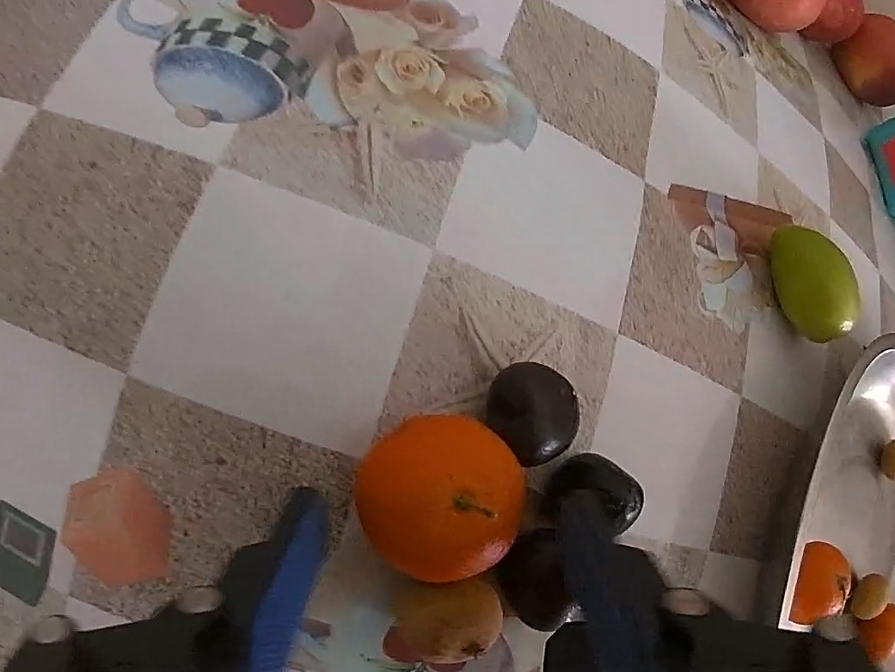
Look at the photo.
(1) distance from camera to the orange at [439, 489]?
Solution: ~10.7 centimetres
(2) Please work out how wide the orange at [439, 489] is.
Solution: ~3.7 centimetres
(3) What's the camera's distance to the green fruit at [812, 275]?
Solution: ~17.1 centimetres
(4) Estimate the real-world distance between the green fruit at [812, 275] and the orange at [439, 489].
Solution: ~17.3 centimetres
